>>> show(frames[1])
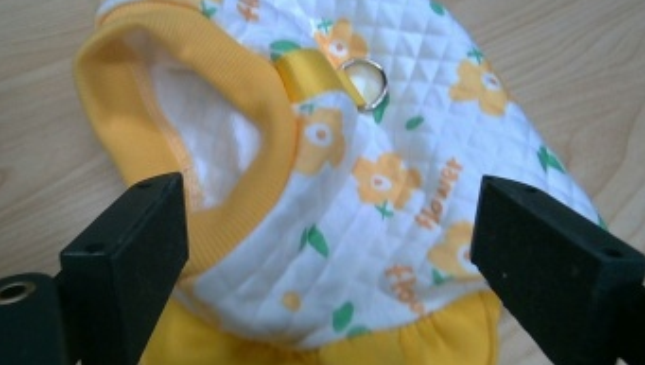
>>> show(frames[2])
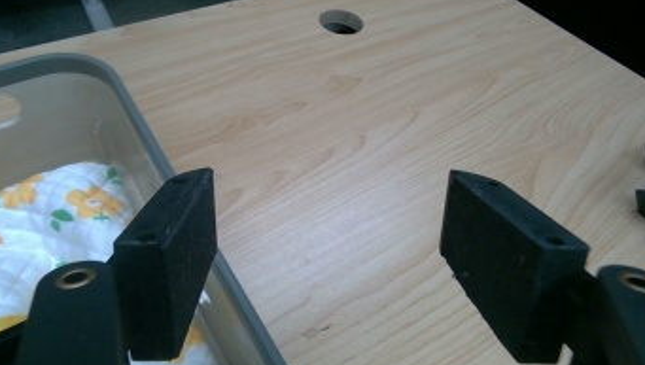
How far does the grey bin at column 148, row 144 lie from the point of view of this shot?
Depth: 20.0 centimetres.
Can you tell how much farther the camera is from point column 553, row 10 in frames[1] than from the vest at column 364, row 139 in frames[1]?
Something like 6.8 centimetres.
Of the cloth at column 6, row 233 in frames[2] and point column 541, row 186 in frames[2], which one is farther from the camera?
Farther: point column 541, row 186 in frames[2]
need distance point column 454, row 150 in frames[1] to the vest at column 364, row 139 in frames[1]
approx 3.7 centimetres
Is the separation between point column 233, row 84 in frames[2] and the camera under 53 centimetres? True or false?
true
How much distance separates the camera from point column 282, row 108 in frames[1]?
It's about 14.5 centimetres away.
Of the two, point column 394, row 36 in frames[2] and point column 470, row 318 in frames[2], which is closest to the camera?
I'd say point column 470, row 318 in frames[2].
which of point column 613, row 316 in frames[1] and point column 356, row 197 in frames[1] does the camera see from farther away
Point column 356, row 197 in frames[1], I'd say.
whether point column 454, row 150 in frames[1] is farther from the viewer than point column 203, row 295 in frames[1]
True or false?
true
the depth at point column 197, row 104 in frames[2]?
Around 34.4 centimetres.
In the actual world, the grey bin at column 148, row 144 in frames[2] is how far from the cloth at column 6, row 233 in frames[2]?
Around 9.9 centimetres, point to point.
